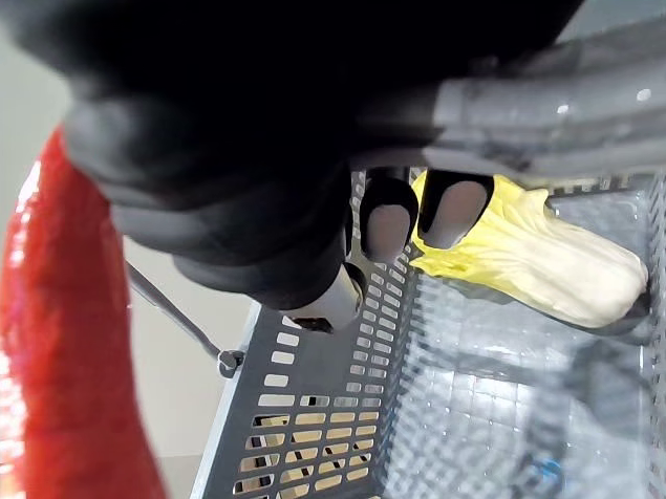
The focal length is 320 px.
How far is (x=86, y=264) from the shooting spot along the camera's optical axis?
0.257ft

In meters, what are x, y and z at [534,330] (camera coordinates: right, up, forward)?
(0.173, -0.070, 0.274)

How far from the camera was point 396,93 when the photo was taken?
2.58 inches

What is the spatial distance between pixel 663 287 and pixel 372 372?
0.226 meters

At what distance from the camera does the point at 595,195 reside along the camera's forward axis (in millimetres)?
297

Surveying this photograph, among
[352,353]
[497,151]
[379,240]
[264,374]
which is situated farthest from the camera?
[352,353]

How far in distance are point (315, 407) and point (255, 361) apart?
77 millimetres

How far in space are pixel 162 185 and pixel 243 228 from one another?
1.6 centimetres

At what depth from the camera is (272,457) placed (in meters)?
0.210

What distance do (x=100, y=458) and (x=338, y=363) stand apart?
0.201 m

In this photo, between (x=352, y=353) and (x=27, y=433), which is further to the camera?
(x=352, y=353)

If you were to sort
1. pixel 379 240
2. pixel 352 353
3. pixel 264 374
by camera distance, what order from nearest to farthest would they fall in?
pixel 379 240
pixel 264 374
pixel 352 353

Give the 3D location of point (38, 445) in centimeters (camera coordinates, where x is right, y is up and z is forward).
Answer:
(-6.9, -4.6, 7.0)

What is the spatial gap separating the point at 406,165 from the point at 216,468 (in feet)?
0.692

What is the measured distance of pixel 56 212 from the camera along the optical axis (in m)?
0.074

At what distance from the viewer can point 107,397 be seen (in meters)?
0.080

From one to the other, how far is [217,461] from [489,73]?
231mm

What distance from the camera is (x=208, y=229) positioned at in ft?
0.204

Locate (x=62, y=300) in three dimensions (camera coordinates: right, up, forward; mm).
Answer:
(-66, -12, 75)

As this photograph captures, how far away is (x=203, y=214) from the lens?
6.0 cm

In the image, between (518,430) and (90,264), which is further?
(518,430)

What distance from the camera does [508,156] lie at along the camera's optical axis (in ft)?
0.218
